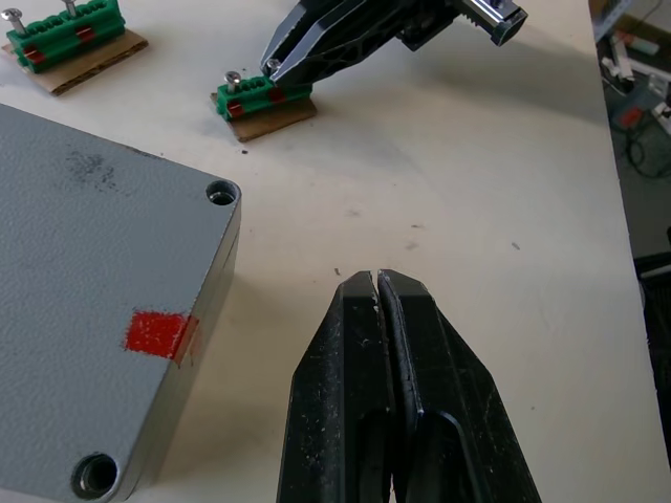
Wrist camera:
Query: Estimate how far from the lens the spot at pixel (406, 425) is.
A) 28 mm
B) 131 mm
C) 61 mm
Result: C)
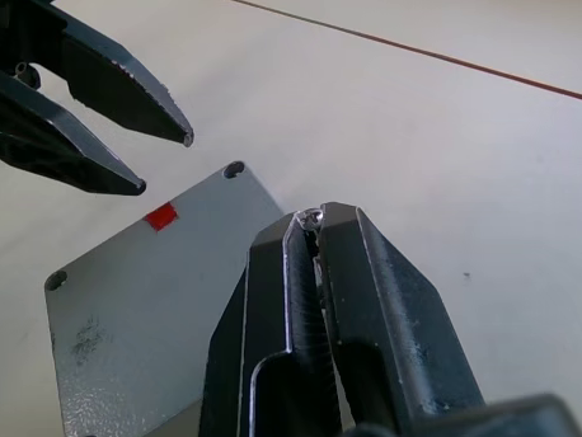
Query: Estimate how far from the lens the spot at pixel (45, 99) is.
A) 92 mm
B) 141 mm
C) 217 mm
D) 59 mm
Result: B)
